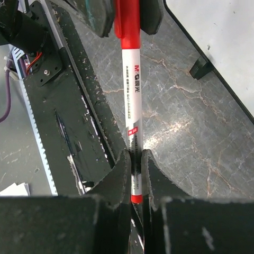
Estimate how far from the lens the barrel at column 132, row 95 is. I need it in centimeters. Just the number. 13.4
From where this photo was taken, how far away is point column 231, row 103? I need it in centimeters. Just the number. 28.8
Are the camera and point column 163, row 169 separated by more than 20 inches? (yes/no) no
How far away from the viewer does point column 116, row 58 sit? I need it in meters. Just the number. 0.388
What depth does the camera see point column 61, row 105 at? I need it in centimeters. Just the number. 42.5
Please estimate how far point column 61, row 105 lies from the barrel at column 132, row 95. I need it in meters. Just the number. 0.317
